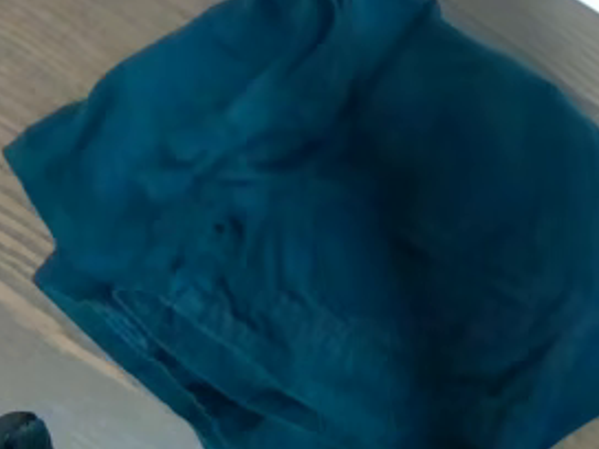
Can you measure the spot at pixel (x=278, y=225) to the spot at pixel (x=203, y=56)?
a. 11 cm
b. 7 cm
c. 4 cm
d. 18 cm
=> a. 11 cm
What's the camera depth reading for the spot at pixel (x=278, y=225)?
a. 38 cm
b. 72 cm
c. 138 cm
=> a. 38 cm
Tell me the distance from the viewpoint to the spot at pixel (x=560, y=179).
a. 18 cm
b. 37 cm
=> b. 37 cm
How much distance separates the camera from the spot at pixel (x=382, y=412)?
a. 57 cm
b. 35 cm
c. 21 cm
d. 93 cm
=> b. 35 cm
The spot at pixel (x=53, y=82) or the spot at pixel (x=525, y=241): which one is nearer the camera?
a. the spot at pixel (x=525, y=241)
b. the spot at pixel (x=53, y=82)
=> a. the spot at pixel (x=525, y=241)
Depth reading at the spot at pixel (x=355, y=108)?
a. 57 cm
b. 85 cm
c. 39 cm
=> c. 39 cm
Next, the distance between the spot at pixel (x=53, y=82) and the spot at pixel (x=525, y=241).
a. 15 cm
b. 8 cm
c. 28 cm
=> c. 28 cm
